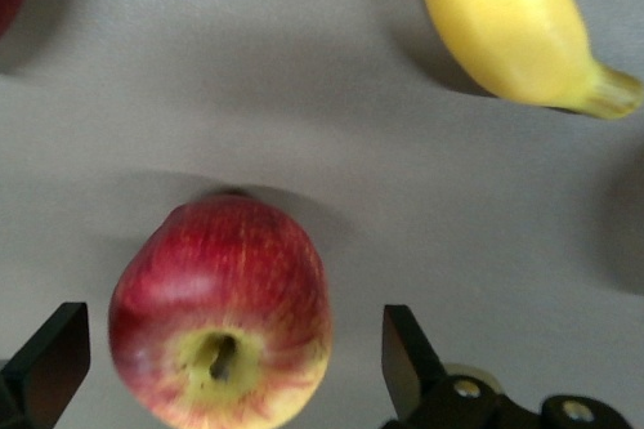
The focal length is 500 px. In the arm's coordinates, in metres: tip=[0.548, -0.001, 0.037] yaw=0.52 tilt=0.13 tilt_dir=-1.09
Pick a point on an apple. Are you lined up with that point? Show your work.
Apple: at (222, 333)
Spot straight below the gripper: (235, 332)
Offset right in the image ≈ -0.003 m
Offset up in the image ≈ 0.010 m
Image right, in the arm's axes = (cos(yaw), sin(yaw)) = (cos(0.52), sin(0.52)) = (0.868, 0.497)
Image up, in the arm's axes = (-sin(yaw), cos(yaw)) = (-0.497, 0.868)
Move = offset right * image right + offset up * image up = -0.003 * (0.868, 0.497) + 0.010 * (-0.497, 0.868) = (-0.008, 0.007) m
New position = tip + move = (0.548, -0.001) + (-0.008, 0.007) = (0.540, 0.006) m
Length of the move = sqrt((-0.008)^2 + 0.007^2) = 0.011 m
Lined up (within 0.02 m)? 0.011 < 0.02, so yes
